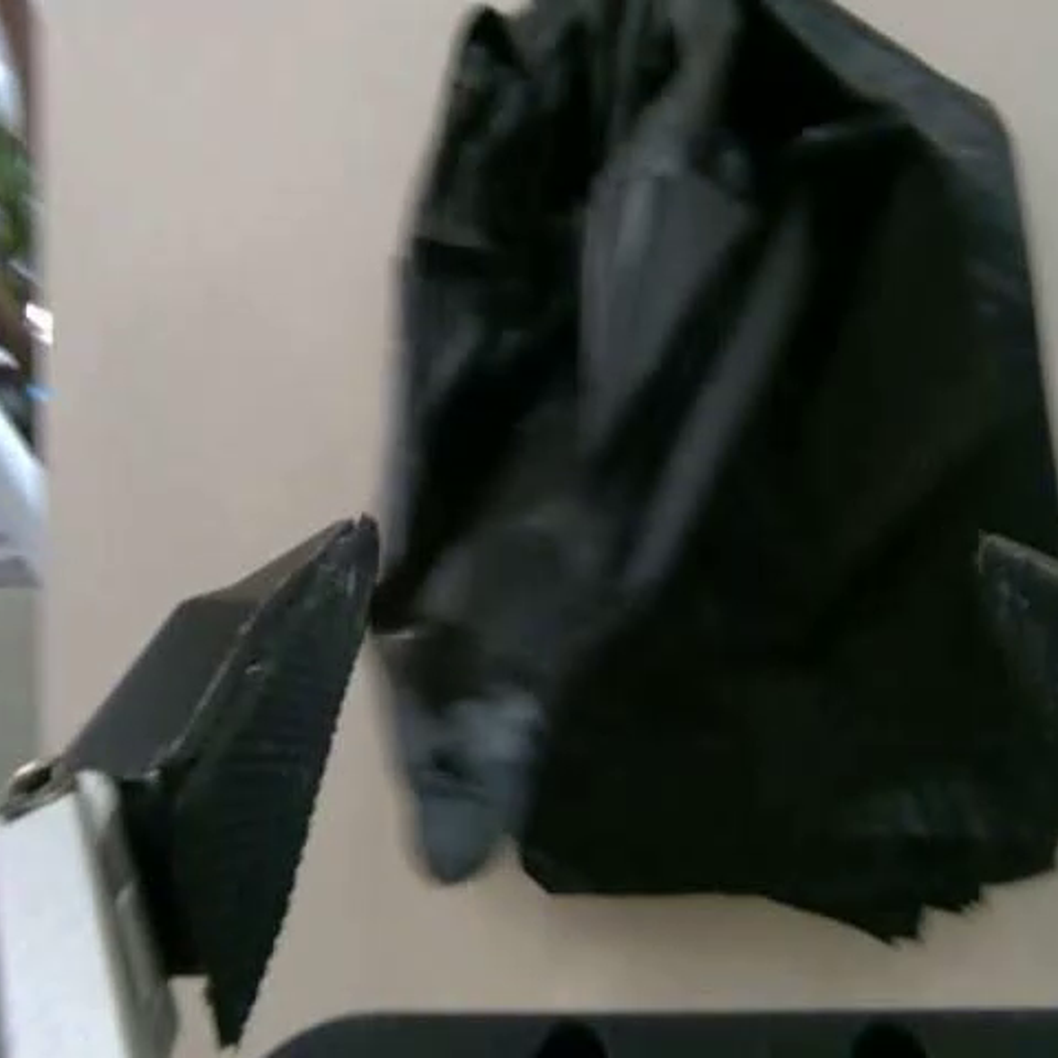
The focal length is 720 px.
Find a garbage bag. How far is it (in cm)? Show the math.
Pixel: (719, 417)
Edge pixels: (391, 468), (1052, 468)
Size in pixels = 1052 - 391 = 661 px
Actual size ≈ 31.8 cm
Depth = focal length · actual size / size in pixels = 720 · 31.8 / 661 = 34.6 cm
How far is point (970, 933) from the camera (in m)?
0.369
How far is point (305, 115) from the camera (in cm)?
51.8
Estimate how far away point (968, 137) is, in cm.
34.3
